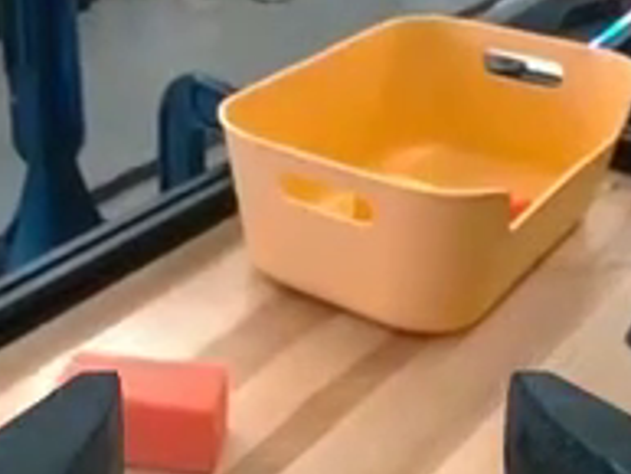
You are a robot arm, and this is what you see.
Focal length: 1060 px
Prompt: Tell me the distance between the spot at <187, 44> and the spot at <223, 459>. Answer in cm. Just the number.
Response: 308.6

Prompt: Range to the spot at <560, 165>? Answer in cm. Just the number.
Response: 58.9

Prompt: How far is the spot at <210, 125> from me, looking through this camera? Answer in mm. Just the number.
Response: 615

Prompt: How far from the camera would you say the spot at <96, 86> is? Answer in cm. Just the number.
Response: 306.5

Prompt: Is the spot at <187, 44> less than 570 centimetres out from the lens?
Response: Yes

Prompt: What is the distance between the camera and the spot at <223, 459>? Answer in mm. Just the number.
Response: 395

